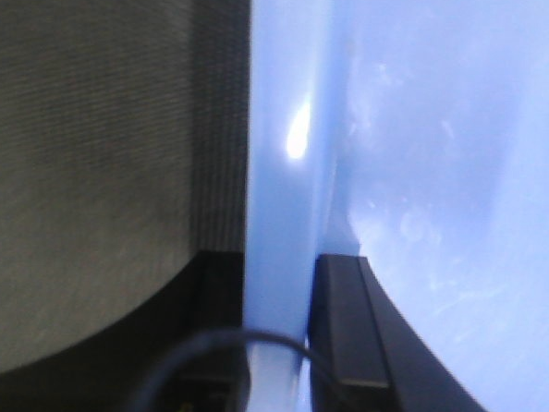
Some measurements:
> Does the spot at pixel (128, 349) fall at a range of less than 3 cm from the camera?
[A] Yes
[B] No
B
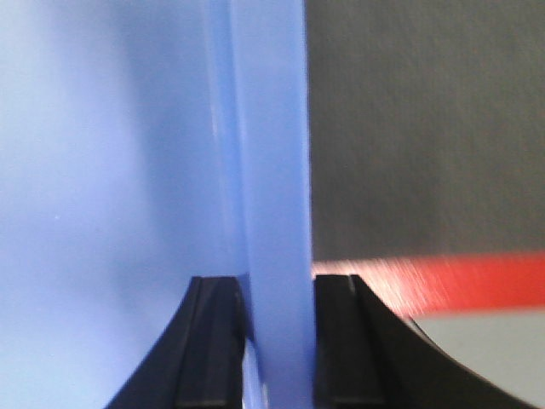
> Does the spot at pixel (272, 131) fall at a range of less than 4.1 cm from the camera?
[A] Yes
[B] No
B
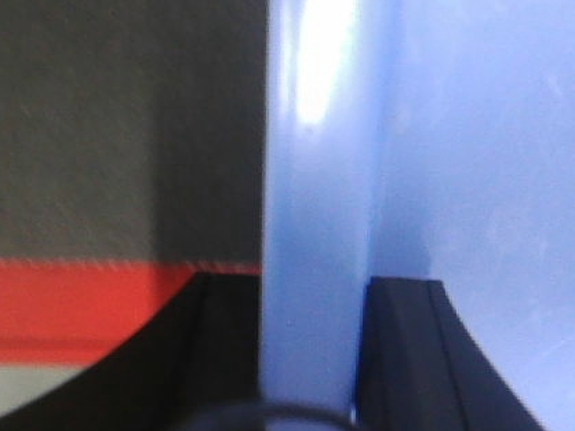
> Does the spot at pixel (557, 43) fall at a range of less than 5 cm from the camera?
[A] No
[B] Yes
A
